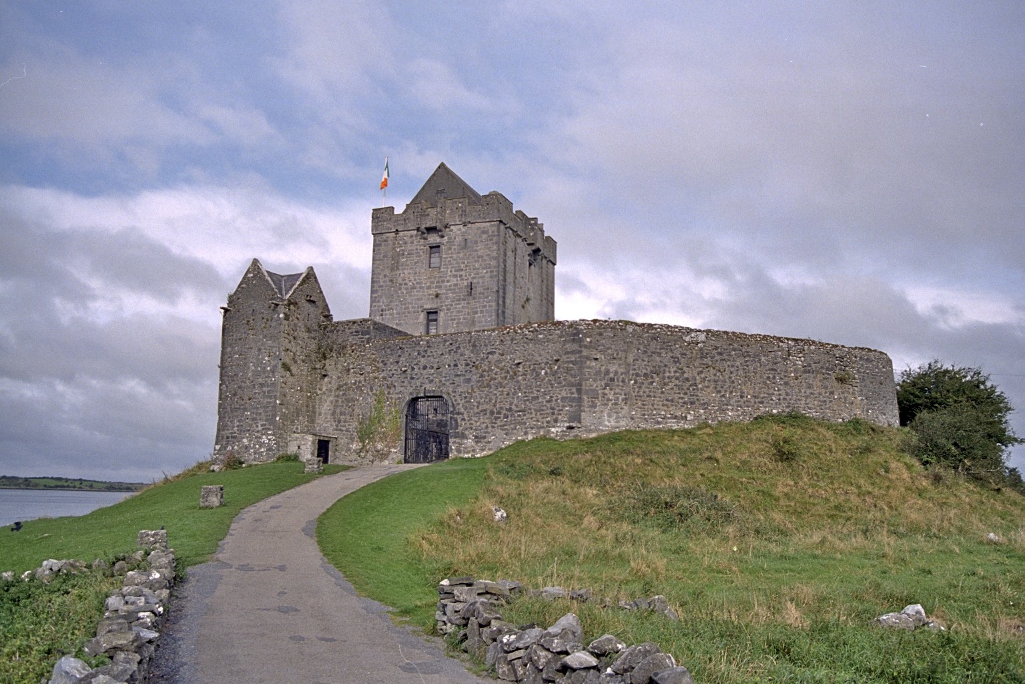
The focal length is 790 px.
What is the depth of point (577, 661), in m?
8.44
